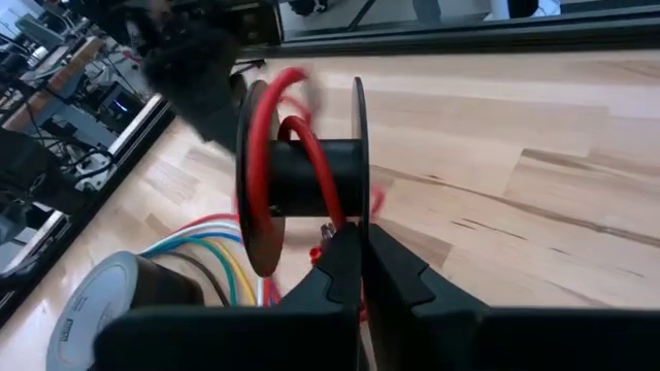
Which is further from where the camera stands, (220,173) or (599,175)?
(220,173)

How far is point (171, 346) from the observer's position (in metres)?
0.034

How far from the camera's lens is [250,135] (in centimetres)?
10.4

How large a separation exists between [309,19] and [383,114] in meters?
2.353

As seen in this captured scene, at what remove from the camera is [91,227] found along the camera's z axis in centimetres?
54.8

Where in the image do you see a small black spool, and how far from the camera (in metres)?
(304, 176), 0.109 metres

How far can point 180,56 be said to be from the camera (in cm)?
21.0

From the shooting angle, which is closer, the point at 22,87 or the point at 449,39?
the point at 449,39

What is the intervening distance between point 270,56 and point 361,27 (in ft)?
5.406

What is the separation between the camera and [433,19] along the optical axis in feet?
4.238

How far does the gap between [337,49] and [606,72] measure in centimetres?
29.2

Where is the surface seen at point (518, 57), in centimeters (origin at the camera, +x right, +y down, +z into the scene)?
(16.5, -10.9, 28.8)

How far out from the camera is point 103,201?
22.57 inches

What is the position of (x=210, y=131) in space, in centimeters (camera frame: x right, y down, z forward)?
(-7.8, -3.4, 22.2)

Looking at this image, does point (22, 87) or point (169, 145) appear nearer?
point (169, 145)

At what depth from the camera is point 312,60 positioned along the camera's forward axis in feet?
1.553

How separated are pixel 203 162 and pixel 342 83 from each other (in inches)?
8.89

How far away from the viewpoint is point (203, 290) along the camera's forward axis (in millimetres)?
332
